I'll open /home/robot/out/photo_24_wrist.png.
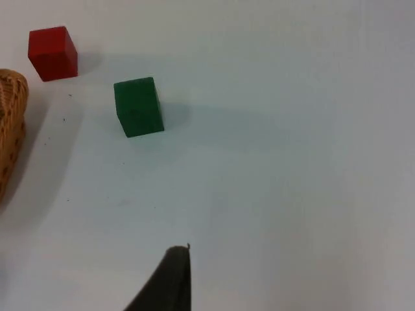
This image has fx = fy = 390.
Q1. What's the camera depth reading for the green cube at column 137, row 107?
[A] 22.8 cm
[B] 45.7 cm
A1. B

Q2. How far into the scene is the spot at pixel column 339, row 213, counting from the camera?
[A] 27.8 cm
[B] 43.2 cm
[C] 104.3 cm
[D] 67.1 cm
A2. B

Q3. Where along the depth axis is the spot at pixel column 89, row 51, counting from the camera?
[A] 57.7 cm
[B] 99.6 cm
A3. A

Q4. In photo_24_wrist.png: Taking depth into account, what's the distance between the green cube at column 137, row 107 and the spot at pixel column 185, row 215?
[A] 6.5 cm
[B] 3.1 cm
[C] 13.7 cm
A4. C

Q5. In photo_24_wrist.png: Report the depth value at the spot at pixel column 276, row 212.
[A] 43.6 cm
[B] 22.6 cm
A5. A

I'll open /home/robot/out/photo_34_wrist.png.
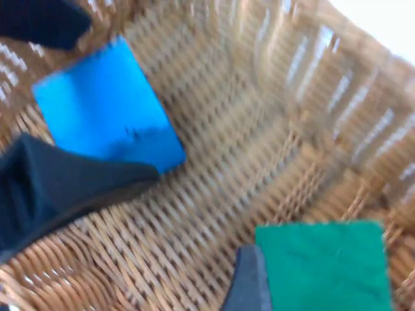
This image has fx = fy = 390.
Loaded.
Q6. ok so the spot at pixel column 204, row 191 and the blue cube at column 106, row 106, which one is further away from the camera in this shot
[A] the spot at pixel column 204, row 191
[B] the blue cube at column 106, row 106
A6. A

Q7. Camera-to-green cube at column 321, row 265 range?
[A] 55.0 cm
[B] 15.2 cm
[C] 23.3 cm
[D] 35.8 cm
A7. B

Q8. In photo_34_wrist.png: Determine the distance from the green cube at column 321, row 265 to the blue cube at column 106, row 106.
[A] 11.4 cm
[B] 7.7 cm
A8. A

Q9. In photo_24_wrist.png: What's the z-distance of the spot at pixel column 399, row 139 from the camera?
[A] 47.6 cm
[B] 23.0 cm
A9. A

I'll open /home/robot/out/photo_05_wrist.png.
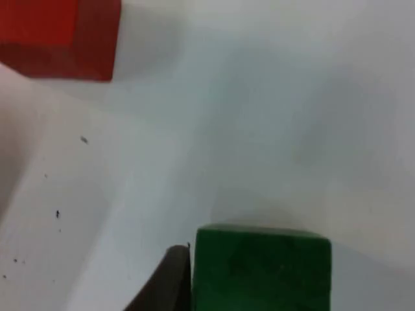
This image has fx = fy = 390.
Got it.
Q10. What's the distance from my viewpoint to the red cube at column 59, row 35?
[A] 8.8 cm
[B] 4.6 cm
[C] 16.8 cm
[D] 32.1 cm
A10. C

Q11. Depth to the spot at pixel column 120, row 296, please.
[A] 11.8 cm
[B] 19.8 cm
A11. B

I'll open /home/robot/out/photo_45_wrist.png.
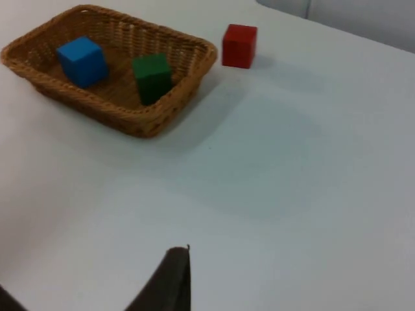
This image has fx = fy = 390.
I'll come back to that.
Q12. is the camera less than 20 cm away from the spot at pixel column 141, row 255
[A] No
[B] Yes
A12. A

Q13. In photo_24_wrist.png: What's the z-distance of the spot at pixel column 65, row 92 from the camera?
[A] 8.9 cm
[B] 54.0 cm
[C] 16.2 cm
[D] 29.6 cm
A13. B

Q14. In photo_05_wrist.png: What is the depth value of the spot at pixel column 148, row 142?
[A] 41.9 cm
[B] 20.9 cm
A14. B

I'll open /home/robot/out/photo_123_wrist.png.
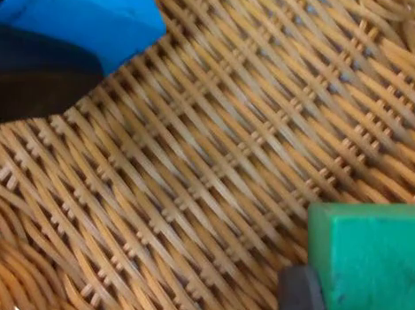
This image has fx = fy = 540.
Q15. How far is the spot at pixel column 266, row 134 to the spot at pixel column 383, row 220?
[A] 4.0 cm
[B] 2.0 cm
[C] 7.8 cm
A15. C

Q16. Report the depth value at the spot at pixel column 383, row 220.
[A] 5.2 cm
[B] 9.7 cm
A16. B

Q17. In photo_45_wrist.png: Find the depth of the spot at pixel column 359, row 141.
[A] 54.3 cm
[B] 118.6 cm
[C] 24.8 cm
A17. A

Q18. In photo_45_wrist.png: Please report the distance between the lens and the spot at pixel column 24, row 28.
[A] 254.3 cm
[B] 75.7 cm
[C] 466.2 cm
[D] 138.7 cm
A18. B

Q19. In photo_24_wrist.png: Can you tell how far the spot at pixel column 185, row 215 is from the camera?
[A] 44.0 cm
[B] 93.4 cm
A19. A

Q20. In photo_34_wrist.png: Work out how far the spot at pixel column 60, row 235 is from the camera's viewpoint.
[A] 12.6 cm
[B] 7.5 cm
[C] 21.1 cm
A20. C

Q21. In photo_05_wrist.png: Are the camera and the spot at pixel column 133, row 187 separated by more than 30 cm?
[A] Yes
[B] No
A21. B

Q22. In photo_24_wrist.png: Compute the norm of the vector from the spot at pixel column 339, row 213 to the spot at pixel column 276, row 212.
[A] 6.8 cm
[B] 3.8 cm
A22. A

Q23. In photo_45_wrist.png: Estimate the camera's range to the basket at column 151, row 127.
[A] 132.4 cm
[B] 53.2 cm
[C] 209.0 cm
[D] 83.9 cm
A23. B

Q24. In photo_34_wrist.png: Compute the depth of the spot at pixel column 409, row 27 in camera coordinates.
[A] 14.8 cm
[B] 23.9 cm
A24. B

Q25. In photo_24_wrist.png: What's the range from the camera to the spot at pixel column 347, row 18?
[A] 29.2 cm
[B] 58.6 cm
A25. B

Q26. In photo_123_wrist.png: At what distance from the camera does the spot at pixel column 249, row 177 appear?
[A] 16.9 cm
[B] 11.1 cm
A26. A

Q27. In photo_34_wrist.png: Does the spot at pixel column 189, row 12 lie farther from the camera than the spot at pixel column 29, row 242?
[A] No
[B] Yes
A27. B

